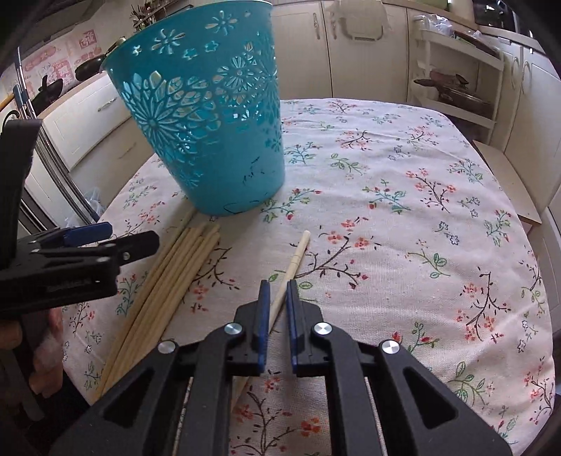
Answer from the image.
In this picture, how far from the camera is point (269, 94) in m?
0.126 m
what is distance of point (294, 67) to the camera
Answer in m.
0.794 m
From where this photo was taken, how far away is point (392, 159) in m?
0.195 m
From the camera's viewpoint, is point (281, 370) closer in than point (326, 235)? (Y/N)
Y
